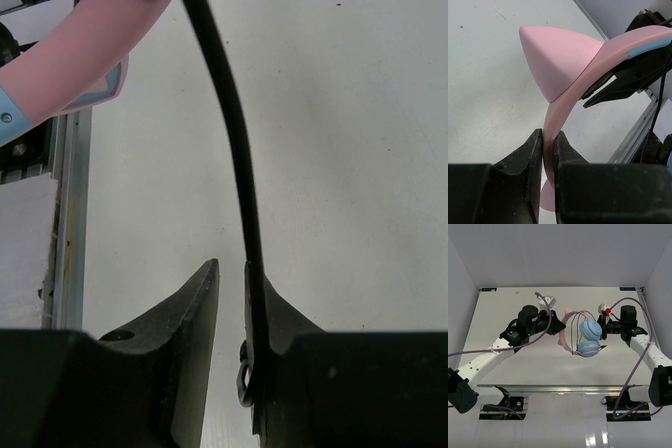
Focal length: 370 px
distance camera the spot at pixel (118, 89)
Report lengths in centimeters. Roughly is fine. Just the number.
21
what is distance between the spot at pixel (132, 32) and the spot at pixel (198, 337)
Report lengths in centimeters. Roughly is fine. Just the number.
14
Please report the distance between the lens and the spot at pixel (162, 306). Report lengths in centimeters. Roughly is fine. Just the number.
10
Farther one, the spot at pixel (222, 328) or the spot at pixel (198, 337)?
spot at pixel (222, 328)
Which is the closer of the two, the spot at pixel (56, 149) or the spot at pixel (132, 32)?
spot at pixel (132, 32)
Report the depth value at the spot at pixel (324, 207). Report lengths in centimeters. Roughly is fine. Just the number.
37
